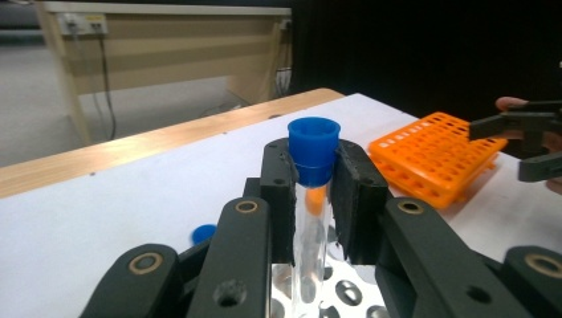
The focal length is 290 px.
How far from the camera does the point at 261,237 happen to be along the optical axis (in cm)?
6.2

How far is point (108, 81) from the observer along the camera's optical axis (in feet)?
4.549

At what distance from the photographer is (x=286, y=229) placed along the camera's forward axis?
0.083 metres

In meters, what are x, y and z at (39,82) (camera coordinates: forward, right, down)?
(2.237, -1.894, -0.598)

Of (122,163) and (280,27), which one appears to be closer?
(122,163)

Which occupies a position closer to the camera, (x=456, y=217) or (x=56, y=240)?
(x=56, y=240)

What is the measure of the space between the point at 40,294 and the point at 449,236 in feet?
0.994

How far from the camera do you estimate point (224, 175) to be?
0.391 m

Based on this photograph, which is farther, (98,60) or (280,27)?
(280,27)

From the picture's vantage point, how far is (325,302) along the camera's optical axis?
177 mm

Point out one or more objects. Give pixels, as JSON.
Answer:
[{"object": "small blue cap", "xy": [204, 232]}]

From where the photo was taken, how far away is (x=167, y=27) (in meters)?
1.438

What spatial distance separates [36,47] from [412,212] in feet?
13.438

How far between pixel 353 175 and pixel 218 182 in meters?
0.315

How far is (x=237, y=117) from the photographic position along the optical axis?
0.586 m

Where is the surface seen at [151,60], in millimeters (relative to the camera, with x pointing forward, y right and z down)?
(1475, -664, -509)

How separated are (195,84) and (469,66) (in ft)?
6.497

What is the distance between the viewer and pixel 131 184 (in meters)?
0.355
